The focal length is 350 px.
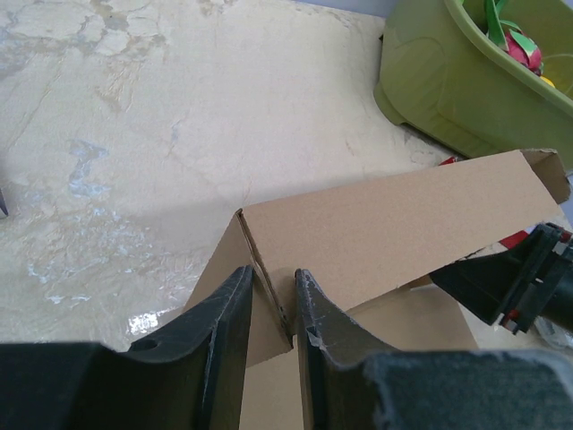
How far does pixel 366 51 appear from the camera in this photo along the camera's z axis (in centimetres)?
56.2

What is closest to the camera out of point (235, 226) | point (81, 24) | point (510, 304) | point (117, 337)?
point (235, 226)

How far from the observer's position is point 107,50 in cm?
36.2

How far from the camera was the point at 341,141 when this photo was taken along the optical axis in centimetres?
45.9

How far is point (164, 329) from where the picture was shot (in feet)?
0.27

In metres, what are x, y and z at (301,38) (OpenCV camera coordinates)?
(0.013, -0.260, 0.503)

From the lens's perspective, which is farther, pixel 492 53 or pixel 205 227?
pixel 492 53

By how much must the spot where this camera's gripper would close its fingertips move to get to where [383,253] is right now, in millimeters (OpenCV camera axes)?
(55, -7, 28)

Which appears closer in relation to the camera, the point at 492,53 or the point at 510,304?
the point at 510,304

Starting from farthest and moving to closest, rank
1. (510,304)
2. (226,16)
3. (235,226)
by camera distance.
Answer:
(226,16) → (510,304) → (235,226)

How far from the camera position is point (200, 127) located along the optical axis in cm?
37.5

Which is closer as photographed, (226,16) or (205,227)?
(205,227)

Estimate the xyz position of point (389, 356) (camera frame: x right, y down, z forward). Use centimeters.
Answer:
(0.9, 1.3, 3.3)

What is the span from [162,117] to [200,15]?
0.17 meters

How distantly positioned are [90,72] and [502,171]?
1.260 feet

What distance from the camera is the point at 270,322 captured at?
149mm

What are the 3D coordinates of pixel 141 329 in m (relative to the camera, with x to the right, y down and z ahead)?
(-0.122, 0.090, 0.280)

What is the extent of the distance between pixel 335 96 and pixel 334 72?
0.152 feet

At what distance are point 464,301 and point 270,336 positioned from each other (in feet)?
0.87

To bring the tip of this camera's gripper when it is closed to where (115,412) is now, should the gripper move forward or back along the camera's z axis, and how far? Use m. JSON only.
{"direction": "back", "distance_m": 0.107}

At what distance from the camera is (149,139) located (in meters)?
0.34

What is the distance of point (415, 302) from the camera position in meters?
0.41

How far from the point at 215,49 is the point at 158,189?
8.11 inches

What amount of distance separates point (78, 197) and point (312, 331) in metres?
0.29

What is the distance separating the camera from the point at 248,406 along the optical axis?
0.29 meters

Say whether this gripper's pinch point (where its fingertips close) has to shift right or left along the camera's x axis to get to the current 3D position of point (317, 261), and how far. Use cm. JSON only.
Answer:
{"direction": "right", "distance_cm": 2.0}

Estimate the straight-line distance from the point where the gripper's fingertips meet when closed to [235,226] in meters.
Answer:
0.03
